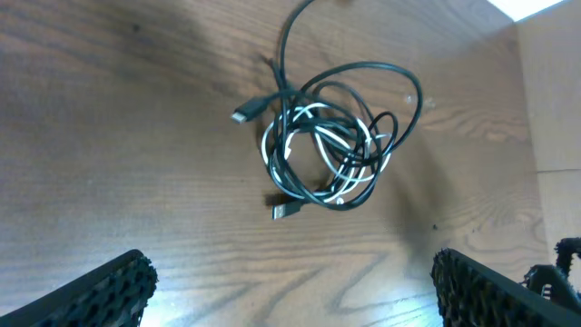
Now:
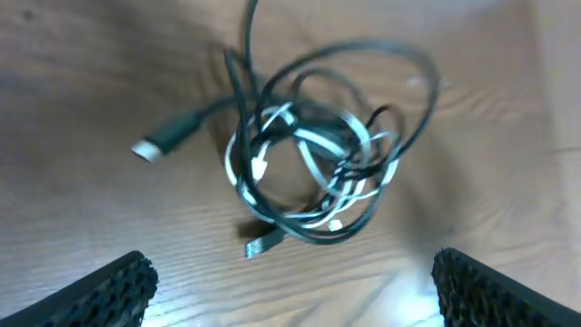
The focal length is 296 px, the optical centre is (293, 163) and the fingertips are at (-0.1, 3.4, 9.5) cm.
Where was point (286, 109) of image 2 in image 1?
[308, 109]
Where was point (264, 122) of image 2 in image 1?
[294, 116]
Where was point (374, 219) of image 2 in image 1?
[371, 200]
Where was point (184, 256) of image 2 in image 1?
[226, 213]
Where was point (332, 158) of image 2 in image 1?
[343, 150]
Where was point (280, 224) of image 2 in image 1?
[299, 195]
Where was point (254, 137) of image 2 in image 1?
[287, 125]
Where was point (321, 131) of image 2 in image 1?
[334, 128]
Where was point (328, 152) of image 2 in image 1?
[339, 145]
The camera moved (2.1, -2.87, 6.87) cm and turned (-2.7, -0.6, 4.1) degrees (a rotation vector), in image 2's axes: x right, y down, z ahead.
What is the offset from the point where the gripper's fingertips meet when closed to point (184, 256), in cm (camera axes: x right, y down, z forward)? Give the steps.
In image 1: (226, 213)
Lens distortion: small
With the camera's turn undone = (226, 213) rotated by (2.7, 0.6, -4.1) degrees = (233, 203)
Disparity in y = 203 − 256 = -53 px
Pixels from centre = 203 − 163 = 40 px
Depth = (focal length × move down − pixels from centre × move ahead) ÷ disparity = (296 × (-2.87) − 40 × 6.87) ÷ (-53) = (-849.52 − 274.8) ÷ (-53) = -1124.32 ÷ (-53) = 21.2 cm
Right of the camera = (x − centre x) × depth ÷ focal length = (184 − 293) × 21.2 ÷ 296 = -7.8 cm
Down from the camera = (y − centre y) × depth ÷ focal length = (256 − 163) × 21.2 ÷ 296 = 6.7 cm
From the fingertips = (right, down, depth) − fingertips = (-7.8, 6.7, 21.2) − (-0.1, 3.4, 9.5) = (-7.7, 3.3, 11.7) cm
Between the fingers? no
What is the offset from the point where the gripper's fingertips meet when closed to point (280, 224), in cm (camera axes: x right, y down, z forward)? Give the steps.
In image 1: (299, 195)
Lens distortion: small
With the camera's turn undone = (299, 195) rotated by (2.7, 0.6, -4.1) degrees = (304, 180)
Disparity in y = 180 − 224 = -44 px
Pixels from centre = 180 − 163 = 17 px
Depth = (focal length × move down − pixels from centre × move ahead) ÷ disparity = (296 × (-2.87) − 17 × 6.87) ÷ (-44) = (-849.52 − 116.79) ÷ (-44) = -966.31 ÷ (-44) = 22.0 cm
Right of the camera = (x − centre x) × depth ÷ focal length = (280 − 293) × 22.0 ÷ 296 = -1.0 cm
Down from the camera = (y − centre y) × depth ÷ focal length = (224 − 163) × 22.0 ÷ 296 = 4.5 cm
From the fingertips = (right, down, depth) − fingertips = (-1.0, 4.5, 22.0) − (-0.1, 3.4, 9.5) = (-0.9, 1.1, 12.5) cm
Between the fingers? no
